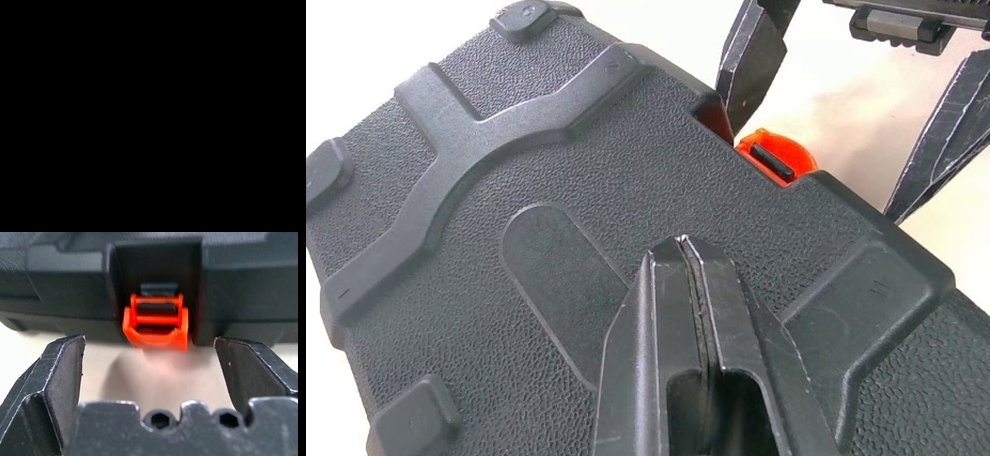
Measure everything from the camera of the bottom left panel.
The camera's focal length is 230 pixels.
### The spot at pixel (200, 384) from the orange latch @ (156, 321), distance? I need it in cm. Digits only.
4.0

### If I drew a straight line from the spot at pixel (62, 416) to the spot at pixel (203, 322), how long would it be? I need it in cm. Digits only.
6.9

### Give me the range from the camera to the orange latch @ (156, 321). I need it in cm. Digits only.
10.4

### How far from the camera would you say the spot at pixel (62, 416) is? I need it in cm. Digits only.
6.5

